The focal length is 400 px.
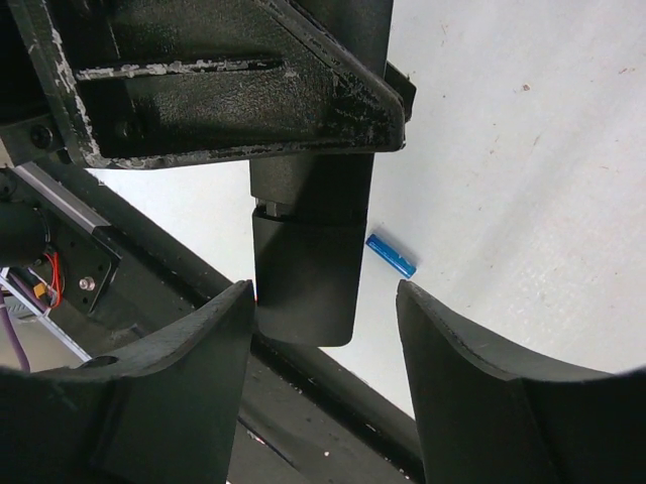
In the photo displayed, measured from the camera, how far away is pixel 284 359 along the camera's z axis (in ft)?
1.14

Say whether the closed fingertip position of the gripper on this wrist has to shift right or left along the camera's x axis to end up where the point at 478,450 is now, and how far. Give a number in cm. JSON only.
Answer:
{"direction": "right", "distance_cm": 2.8}

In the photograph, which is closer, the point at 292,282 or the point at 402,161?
the point at 292,282

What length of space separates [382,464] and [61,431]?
324 millimetres

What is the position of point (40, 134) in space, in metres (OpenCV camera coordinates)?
(-0.072, -0.028, 0.098)

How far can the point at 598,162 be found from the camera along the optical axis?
0.26 m

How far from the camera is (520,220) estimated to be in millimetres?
276

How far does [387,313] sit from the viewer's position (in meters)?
0.31

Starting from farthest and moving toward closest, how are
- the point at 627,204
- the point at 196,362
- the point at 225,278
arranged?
the point at 225,278
the point at 627,204
the point at 196,362

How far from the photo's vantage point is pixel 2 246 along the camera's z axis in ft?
1.12

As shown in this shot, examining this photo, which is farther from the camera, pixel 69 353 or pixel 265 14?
pixel 69 353

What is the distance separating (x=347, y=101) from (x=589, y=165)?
0.23 metres

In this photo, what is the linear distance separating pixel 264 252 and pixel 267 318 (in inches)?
1.15

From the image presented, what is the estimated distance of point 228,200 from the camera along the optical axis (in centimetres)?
34.1

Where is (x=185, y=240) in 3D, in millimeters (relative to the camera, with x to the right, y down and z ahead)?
(-129, -4, 357)

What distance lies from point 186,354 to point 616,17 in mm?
319

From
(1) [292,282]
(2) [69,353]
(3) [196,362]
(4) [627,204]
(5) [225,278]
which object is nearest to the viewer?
(3) [196,362]

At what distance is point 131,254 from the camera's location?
0.37m

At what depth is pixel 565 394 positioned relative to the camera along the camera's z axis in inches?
1.76

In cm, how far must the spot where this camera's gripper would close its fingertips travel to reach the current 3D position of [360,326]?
17.8

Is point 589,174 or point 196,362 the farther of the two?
point 589,174

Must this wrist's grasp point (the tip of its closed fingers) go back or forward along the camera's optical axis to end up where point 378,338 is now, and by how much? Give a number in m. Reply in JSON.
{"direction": "forward", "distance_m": 0.165}

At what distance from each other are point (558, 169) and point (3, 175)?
1.655 feet

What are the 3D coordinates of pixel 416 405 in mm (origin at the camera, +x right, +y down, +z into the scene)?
(26, 48, 117)

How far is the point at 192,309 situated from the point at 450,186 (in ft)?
0.81

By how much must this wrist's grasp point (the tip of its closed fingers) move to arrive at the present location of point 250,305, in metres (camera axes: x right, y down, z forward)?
(-0.026, 0.005, -0.008)

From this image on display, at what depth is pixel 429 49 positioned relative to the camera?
0.28 meters
